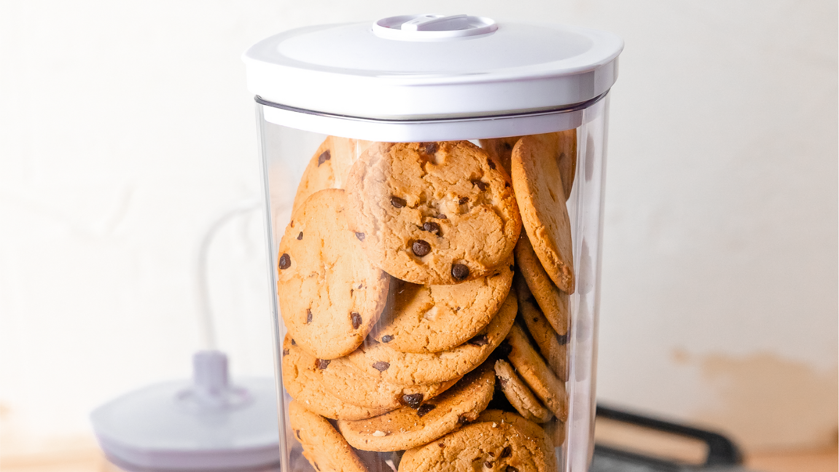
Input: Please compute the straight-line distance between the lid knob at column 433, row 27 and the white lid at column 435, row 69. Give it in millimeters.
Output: Around 46 mm.
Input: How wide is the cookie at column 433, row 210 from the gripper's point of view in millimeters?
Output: Something like 65 mm.
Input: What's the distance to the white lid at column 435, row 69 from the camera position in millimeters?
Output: The camera is 405 mm from the white lid at column 435, row 69.
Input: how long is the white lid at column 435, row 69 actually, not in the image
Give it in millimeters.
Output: My estimate is 131 mm.
